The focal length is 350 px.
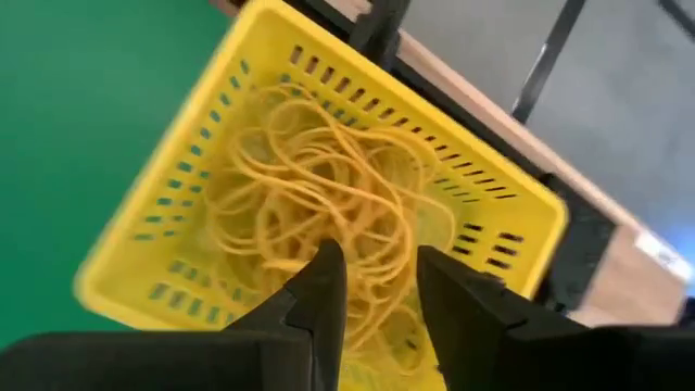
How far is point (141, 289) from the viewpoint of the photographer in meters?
0.12

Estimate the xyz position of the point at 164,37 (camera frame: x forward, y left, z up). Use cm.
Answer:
(15.9, 8.6, 7.3)

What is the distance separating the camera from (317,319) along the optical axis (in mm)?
73

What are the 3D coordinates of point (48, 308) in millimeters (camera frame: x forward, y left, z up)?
(149, 130, -48)

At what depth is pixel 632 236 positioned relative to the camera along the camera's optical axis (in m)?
0.25

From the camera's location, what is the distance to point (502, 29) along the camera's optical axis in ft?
3.81

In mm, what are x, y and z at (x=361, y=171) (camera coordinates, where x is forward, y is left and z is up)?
(152, -4, 11)

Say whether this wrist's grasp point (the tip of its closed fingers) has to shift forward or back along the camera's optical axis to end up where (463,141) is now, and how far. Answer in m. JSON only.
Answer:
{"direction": "forward", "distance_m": 0.030}

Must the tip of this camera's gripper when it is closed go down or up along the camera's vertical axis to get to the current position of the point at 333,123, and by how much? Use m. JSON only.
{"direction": "up", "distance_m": 0.050}

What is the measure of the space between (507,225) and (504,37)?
121.4 cm

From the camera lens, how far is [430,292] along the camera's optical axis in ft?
0.33

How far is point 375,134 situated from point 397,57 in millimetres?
55

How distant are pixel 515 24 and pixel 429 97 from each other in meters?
1.23

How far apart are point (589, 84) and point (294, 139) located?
4.858 feet

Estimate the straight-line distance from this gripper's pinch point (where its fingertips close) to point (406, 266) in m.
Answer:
0.06

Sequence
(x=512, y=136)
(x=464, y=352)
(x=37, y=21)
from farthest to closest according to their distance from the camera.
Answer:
(x=512, y=136) → (x=37, y=21) → (x=464, y=352)

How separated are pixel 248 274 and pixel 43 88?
117 millimetres

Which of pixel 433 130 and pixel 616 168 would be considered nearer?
pixel 433 130

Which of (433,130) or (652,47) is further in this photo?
(652,47)

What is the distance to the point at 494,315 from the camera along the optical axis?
0.228 feet

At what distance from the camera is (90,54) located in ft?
0.50

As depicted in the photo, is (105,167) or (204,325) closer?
(204,325)

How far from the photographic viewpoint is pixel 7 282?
0.474ft

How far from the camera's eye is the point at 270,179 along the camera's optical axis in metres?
0.14

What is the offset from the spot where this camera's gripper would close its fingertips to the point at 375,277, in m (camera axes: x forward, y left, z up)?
(0.042, 0.001, -0.016)

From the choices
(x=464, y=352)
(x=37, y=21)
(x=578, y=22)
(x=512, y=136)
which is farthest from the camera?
(x=578, y=22)

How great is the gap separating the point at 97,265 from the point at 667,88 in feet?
6.23
